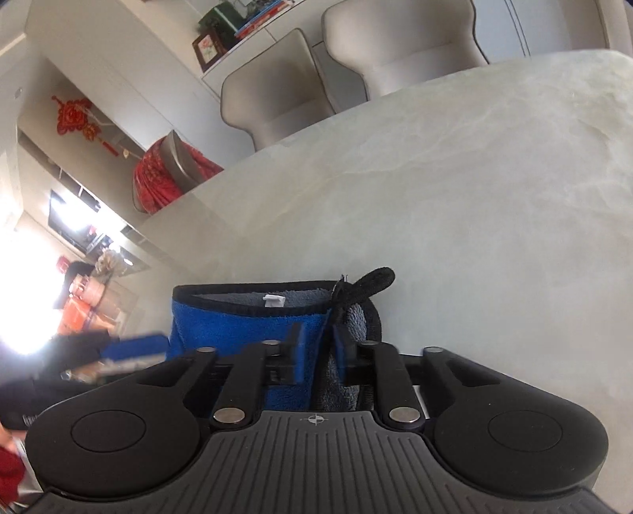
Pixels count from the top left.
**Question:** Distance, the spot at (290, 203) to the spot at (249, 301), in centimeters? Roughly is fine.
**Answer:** 17 centimeters.

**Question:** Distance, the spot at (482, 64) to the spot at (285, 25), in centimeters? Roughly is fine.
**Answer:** 72 centimeters.

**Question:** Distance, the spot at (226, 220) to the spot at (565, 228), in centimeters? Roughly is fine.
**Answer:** 41 centimeters.

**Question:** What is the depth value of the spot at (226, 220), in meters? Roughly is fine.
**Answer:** 0.42 meters.

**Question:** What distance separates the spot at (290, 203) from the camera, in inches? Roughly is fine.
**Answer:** 13 inches.

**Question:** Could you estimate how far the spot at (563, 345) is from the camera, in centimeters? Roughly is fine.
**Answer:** 11 centimeters.

